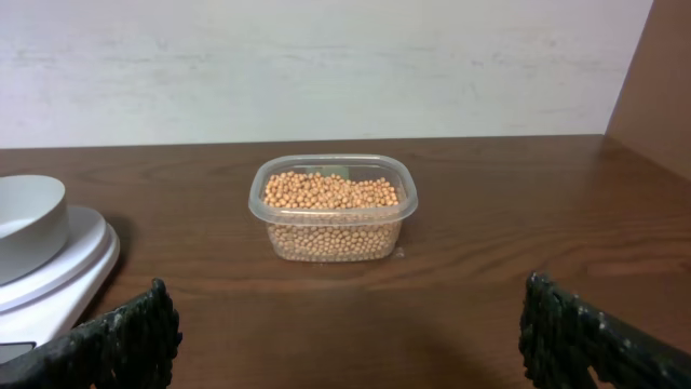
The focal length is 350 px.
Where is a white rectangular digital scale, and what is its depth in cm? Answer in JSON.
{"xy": [46, 297], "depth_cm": 28.0}
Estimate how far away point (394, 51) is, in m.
0.552
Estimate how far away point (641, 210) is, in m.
0.434
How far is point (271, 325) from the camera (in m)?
0.290
